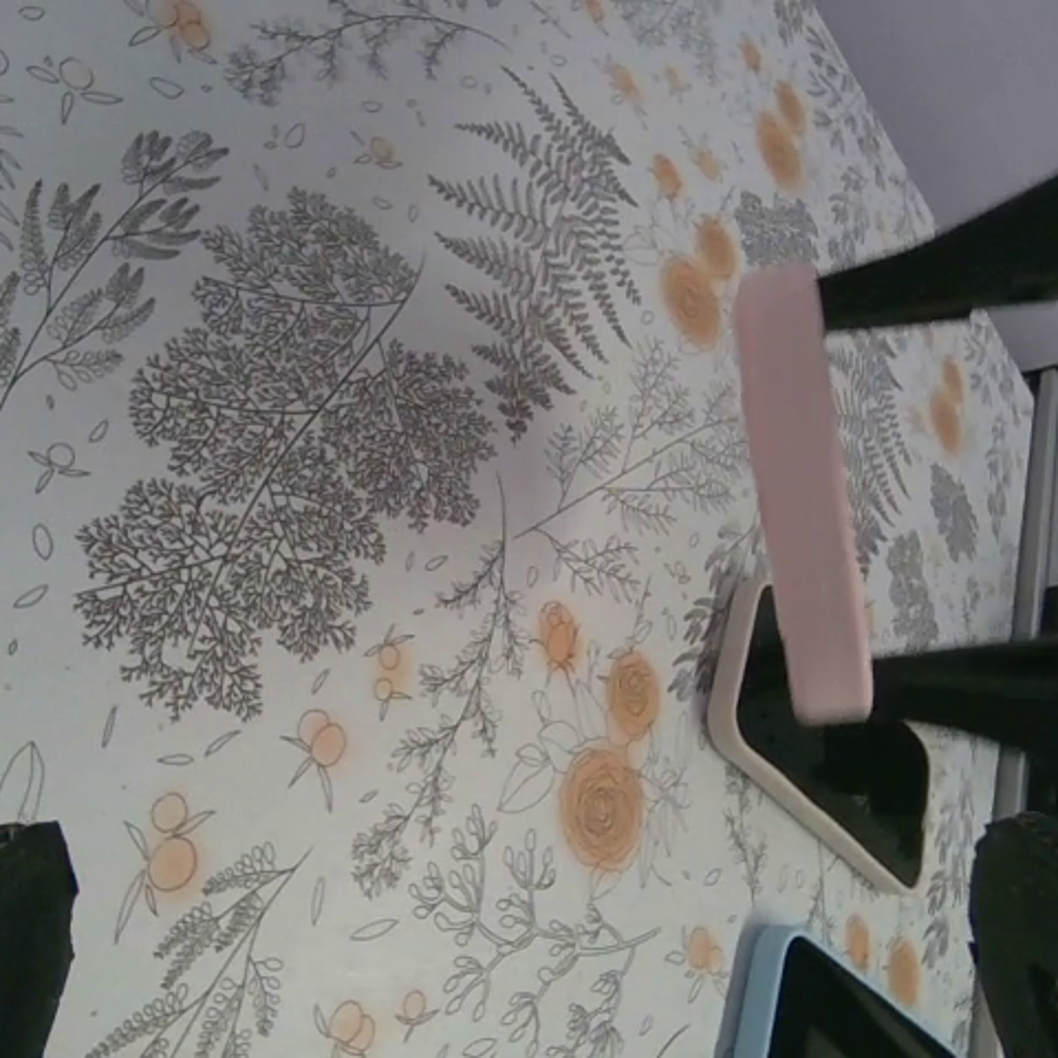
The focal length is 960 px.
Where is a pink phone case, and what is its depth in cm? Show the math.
Location: (787, 408)
Edges: (769, 269), (834, 721)
Size in pixels = √((834 − 769)² + (721 − 269)²) = 457 px
True size ≈ 7.3 cm
Depth = focal length × true size / size in pixels = 960 × 7.3 / 457 = 15.3 cm
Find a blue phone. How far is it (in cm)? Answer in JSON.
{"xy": [814, 1012], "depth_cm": 34.1}
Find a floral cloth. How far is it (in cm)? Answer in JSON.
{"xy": [159, 486], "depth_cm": 22.5}
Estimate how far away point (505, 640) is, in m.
0.29
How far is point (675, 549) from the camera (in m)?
0.36
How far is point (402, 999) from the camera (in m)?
0.24
